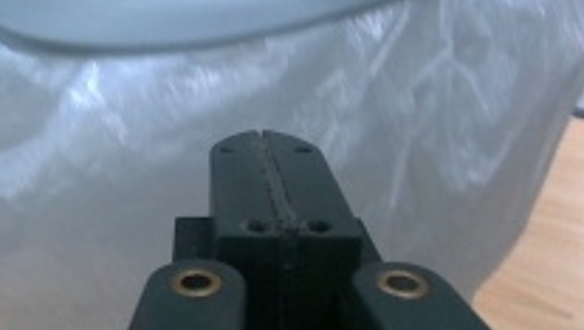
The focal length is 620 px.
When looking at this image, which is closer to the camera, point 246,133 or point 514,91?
point 246,133

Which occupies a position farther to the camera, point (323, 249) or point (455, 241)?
point (455, 241)

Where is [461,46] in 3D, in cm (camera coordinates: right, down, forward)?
(4.3, -3.1, 16.4)

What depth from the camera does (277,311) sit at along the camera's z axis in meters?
0.082

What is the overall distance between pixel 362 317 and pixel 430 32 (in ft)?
0.346

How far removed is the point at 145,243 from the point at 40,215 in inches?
1.08

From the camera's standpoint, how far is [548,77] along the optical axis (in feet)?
0.558

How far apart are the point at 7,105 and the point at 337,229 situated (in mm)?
109

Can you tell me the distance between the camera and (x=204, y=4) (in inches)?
5.76

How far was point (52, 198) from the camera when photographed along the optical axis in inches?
5.75

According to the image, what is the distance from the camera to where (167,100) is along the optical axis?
0.463 ft

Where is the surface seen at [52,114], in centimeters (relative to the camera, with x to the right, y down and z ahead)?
(-5.9, -1.2, 14.4)

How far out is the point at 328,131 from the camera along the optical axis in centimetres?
15.0

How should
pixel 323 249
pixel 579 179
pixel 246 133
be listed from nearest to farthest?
pixel 323 249 < pixel 246 133 < pixel 579 179

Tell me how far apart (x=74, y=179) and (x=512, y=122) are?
11.3 centimetres

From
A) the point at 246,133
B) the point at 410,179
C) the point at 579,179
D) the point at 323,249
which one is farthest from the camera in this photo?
the point at 579,179

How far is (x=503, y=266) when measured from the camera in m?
0.409

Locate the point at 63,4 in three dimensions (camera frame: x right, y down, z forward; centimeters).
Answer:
(-6.1, -4.3, 15.6)

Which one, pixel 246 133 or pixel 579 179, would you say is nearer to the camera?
pixel 246 133

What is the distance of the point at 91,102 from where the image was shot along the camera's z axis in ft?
0.461

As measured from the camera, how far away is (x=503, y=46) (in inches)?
6.54

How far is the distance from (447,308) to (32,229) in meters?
0.117

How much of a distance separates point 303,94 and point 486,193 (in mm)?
59
